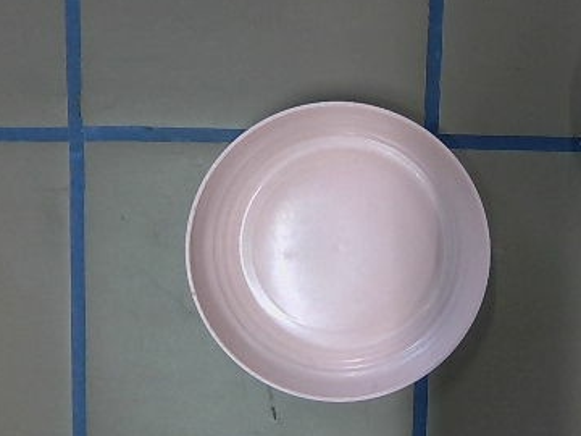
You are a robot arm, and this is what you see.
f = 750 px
What's the depth of pixel x=37, y=20 in this frame? Round it. Tell me briefly.
Roughly 20 inches.
Estimate the camera's range to pixel x=499, y=68. Round it. Tell me briefly.
19 inches.
How far away does the pink plate at pixel x=338, y=249 sit from the point where this was shot? Round it. Tell me briefly.
Looks like 20 inches.
Depth reading at pixel x=323, y=79? Round it. Answer in a sentence.
It's 20 inches away.
Estimate the true distance between the pink plate at pixel x=338, y=249 and pixel x=499, y=68. Round it. Tell me briefly.
approx 6 inches
If I'm looking through this camera, how far away is pixel x=354, y=428? Round it. Tell me briefly.
Maybe 21 inches.
